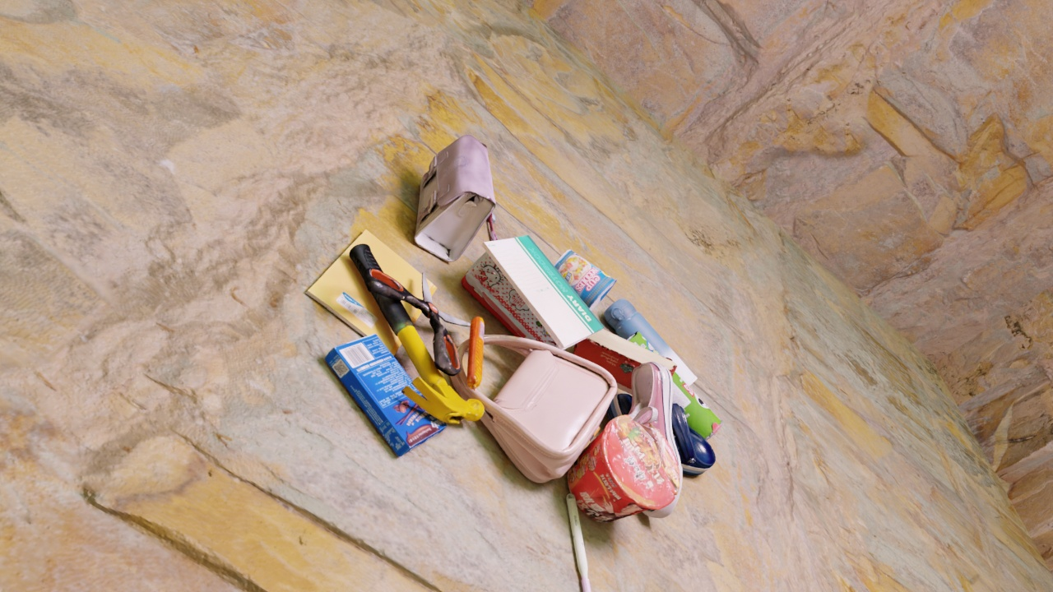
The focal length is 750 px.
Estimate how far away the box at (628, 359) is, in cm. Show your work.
Edge pixels: (597, 332), (672, 369)
Real span across the line of sight ~ 14.4 cm
Apparent span = sqrt((672 - 597)**2 + (369 - 332)**2) = 84 px
Depth = focal length * real span / apparent span = 750 * 14.4 / 84 = 128.6 cm
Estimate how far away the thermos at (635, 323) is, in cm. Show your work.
Edge pixels: (613, 302), (689, 384)
Real span across the line of sight ~ 22.1 cm
Apparent span = sqrt((689 - 613)**2 + (384 - 302)**2) = 112 px
Depth = focal length * real span / apparent span = 750 * 22.1 / 112 = 148.0 cm
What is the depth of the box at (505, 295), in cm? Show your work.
Edge pixels: (482, 254), (554, 345)
Real span across the line of sight ~ 19.3 cm
Apparent span = sqrt((554 - 482)**2 + (345 - 254)**2) = 116 px
Depth = focal length * real span / apparent span = 750 * 19.3 / 116 = 124.8 cm
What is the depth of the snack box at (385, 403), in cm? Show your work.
Edge pixels: (348, 342), (422, 443)
Real span across the line of sight ~ 15.7 cm
Apparent span = sqrt((422 - 348)**2 + (443 - 342)**2) = 125 px
Depth = focal length * real span / apparent span = 750 * 15.7 / 125 = 94.2 cm
